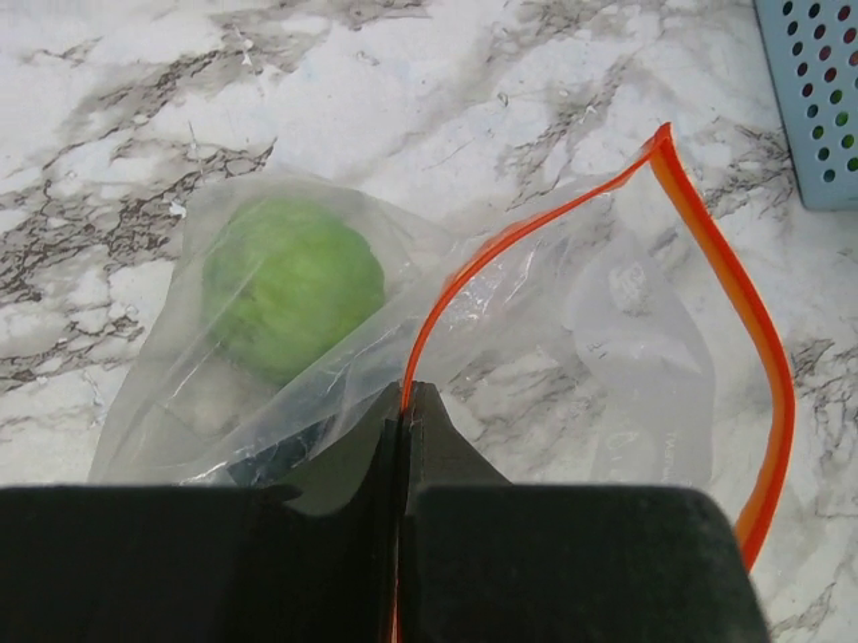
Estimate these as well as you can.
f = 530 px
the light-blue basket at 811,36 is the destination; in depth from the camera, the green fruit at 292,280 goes farther
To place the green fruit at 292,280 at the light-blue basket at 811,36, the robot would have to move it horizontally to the right in the image.
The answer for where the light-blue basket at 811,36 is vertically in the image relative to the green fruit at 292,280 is up.
